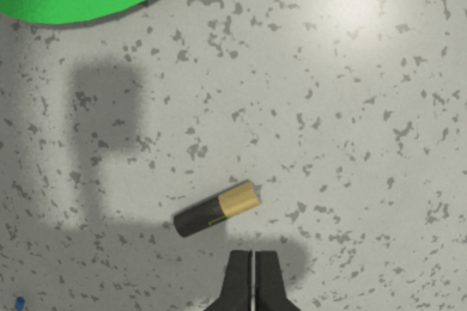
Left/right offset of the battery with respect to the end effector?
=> 19 mm to the left
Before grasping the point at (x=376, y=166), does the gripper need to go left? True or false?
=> False
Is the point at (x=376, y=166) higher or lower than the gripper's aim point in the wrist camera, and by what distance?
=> 14 mm up
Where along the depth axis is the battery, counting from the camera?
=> 181 mm
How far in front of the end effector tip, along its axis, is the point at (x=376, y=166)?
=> 70 mm
